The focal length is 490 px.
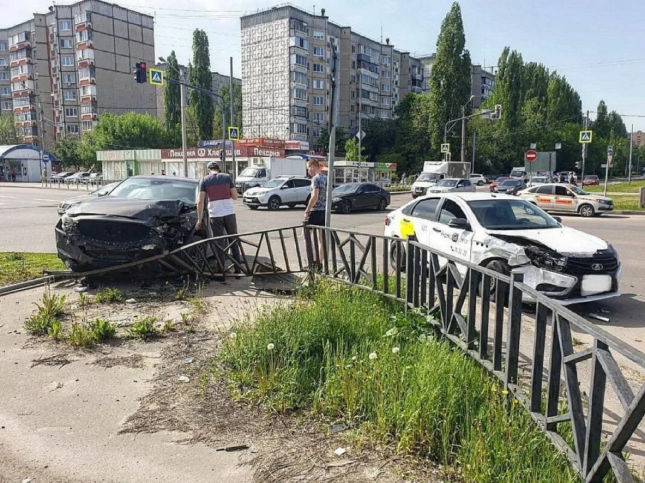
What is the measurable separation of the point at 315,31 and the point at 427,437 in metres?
76.3

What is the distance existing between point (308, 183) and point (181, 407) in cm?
2119

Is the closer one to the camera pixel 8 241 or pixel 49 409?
pixel 49 409

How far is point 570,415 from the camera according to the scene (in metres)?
2.57

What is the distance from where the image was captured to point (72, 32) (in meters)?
79.6

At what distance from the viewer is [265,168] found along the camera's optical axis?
32.3 m

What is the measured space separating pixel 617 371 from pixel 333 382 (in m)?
1.96

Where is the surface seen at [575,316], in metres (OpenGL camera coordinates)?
(1.33, -0.40, -2.58)

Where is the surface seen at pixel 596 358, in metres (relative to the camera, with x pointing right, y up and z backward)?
(1.30, -0.56, -2.33)

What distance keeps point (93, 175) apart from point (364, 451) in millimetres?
56683

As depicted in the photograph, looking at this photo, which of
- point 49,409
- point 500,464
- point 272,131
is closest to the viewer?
point 500,464

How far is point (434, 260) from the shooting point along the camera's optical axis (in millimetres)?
4754

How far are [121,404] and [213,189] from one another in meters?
4.92

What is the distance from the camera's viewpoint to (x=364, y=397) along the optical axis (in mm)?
3467

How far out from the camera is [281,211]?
75.7 ft

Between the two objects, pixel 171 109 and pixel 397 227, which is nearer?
pixel 397 227

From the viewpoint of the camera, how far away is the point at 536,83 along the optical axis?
258 ft

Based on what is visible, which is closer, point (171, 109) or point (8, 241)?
point (8, 241)

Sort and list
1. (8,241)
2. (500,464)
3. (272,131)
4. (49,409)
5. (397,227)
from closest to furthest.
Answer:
(500,464) → (49,409) → (397,227) → (8,241) → (272,131)

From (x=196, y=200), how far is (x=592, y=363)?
7.18 metres

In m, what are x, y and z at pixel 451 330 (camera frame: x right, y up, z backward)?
(1.15, -0.80, -4.40)

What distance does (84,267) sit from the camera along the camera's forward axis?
708 centimetres

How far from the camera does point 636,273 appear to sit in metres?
8.92
